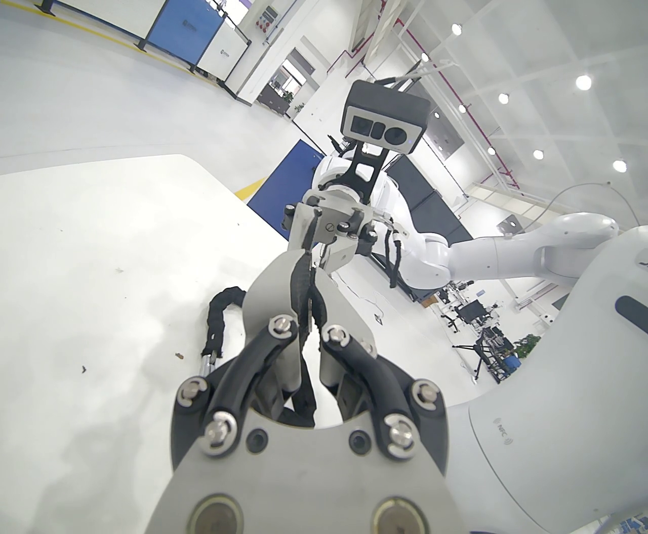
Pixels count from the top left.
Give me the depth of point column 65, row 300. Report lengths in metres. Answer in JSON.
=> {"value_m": 0.23}
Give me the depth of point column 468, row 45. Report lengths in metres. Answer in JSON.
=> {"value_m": 4.10}
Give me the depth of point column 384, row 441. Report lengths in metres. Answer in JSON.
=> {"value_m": 0.06}
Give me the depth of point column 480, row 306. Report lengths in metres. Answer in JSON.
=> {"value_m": 5.57}
